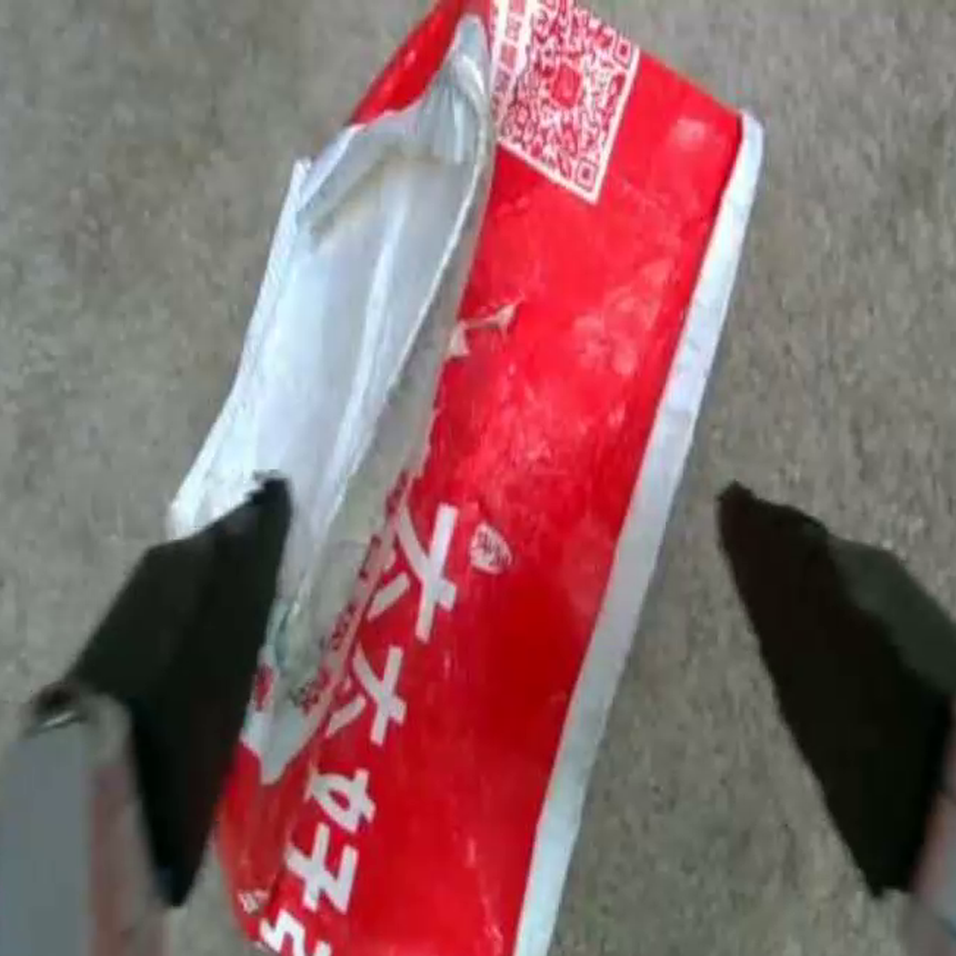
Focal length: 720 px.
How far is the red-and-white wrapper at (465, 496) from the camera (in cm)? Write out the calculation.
True size ≈ 9.8 cm
Opposite edges: (212, 425), (658, 551)
Apparent size = sqrt((658 - 212)^2 + (551 - 425)^2) = 463 px
Depth = focal length * true size / apparent size = 720 * 9.8 / 463 = 15.2 cm
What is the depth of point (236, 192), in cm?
16.6
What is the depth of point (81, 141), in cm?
16.9
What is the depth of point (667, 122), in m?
0.153
